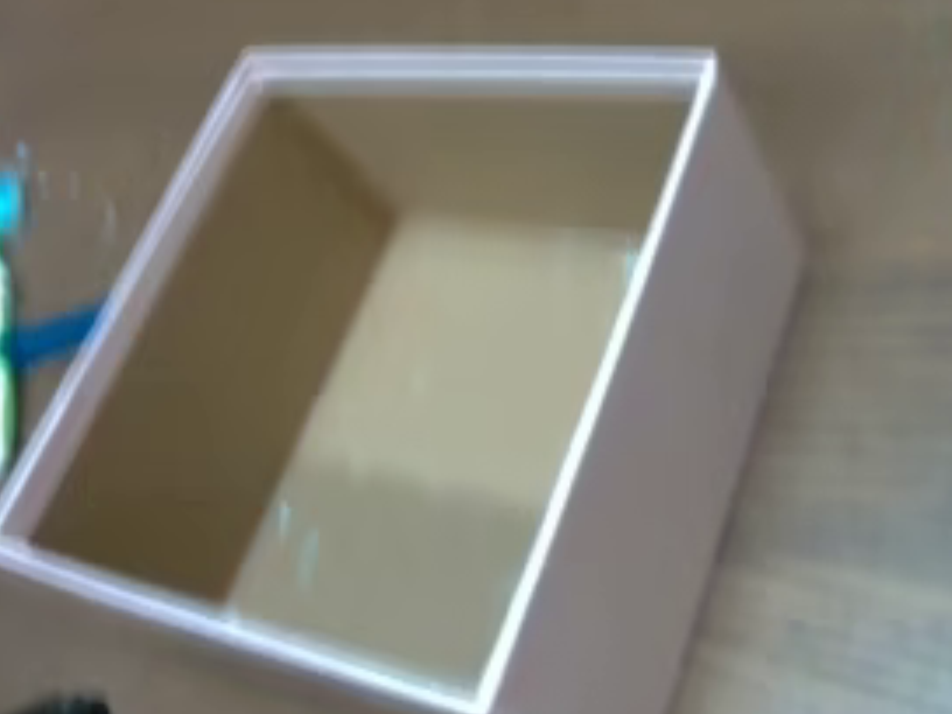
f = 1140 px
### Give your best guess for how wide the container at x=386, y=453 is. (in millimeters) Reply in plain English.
Measured across, the container at x=386, y=453 comes to 210 millimeters.

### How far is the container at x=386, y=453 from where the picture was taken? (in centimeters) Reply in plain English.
The container at x=386, y=453 is at a depth of 42.5 centimeters.

